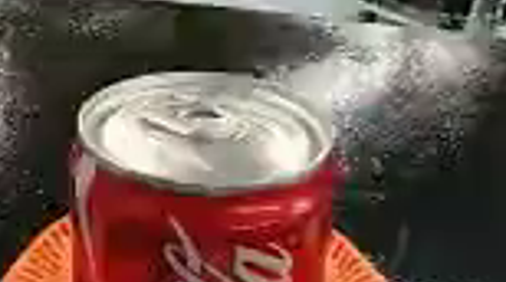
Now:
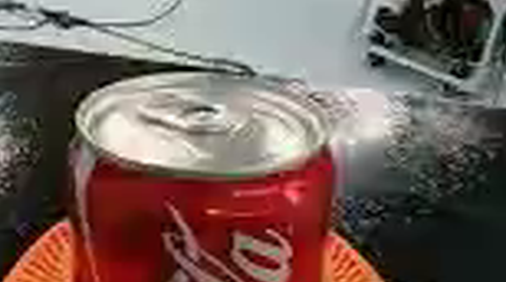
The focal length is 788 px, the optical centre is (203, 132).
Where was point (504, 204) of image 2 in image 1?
[482, 119]
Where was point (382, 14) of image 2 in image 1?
out of view
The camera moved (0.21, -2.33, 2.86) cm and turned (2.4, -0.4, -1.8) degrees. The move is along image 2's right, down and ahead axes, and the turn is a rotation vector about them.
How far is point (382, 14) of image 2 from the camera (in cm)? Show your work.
In image 1: out of view, so can't triangulate
Depth ~ 299.5 cm
